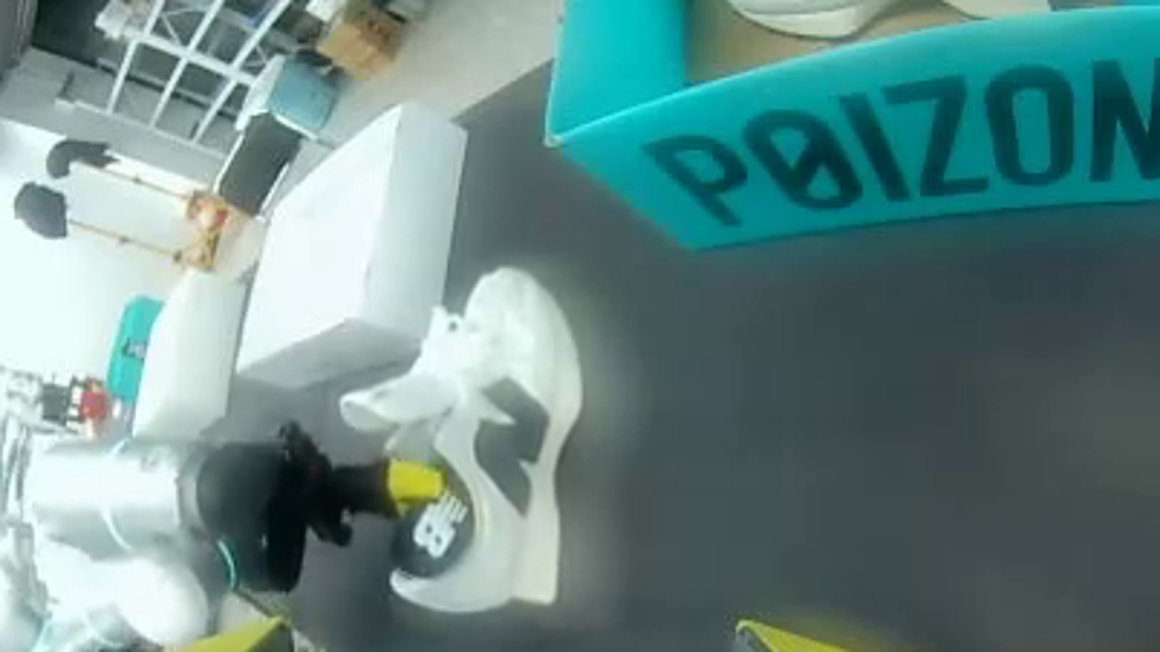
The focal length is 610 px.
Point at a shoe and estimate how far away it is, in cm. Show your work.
Position in the image: (491, 396)
Edge pixels: (438, 312), (523, 599)
Span in the image = √((523 - 438)² + (599 - 312)²) = 299 px
Real span ≈ 24.2 cm
Distance from the camera = focal length × real span / span in the image = 610 × 24.2 / 299 = 49.4 cm
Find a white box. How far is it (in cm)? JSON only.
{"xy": [356, 243], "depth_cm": 62.5}
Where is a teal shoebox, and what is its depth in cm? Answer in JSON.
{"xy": [901, 122], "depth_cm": 23.6}
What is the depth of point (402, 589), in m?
0.422
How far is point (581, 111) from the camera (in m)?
0.363
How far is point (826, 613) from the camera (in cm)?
31.5
